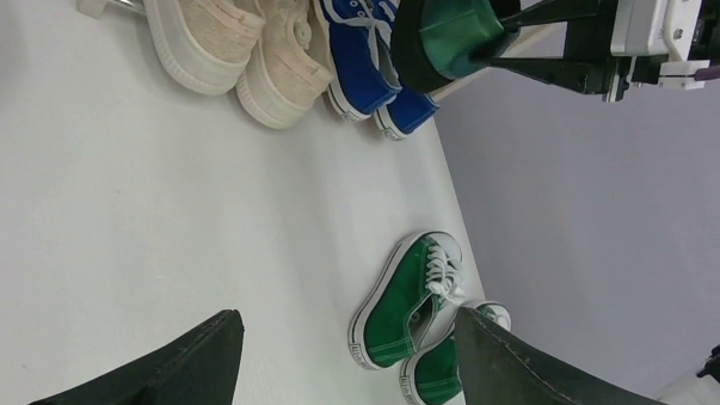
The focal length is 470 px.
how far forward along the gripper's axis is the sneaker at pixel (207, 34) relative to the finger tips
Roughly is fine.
approximately 31 cm
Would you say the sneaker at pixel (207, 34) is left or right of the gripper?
left
